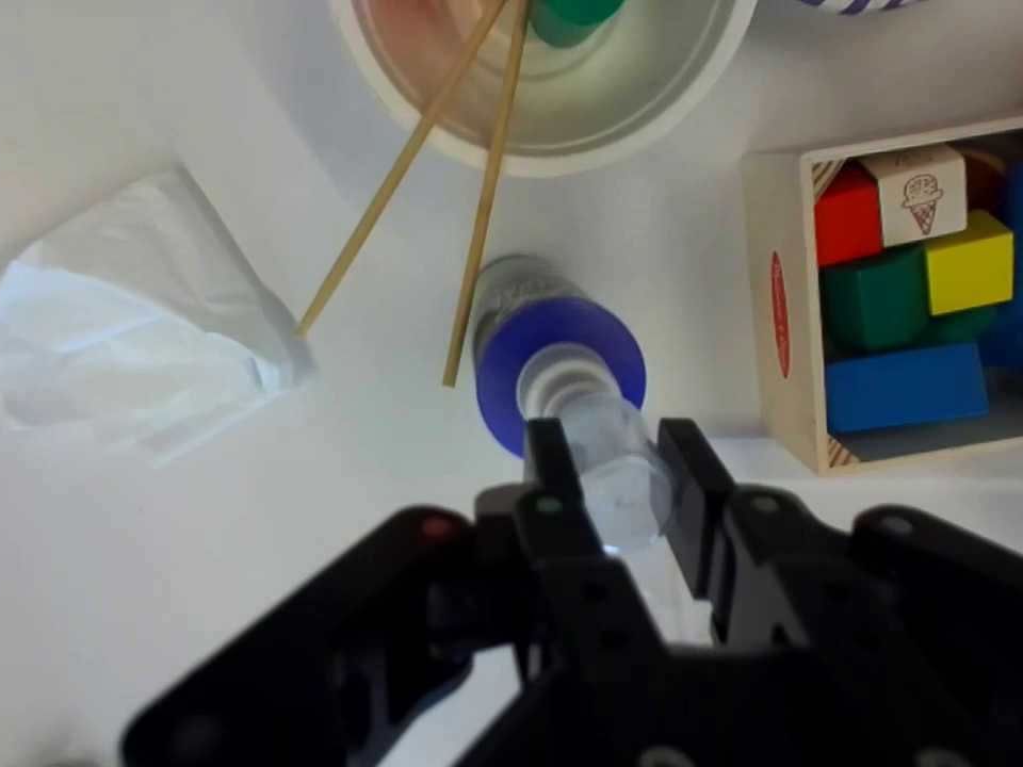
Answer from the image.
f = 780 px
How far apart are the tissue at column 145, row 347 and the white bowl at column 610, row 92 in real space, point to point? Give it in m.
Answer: 0.232 metres
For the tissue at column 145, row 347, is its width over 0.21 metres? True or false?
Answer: false
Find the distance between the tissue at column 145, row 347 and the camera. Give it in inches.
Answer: 13.9 inches
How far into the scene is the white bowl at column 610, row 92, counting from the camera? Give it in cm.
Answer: 32.5 centimetres
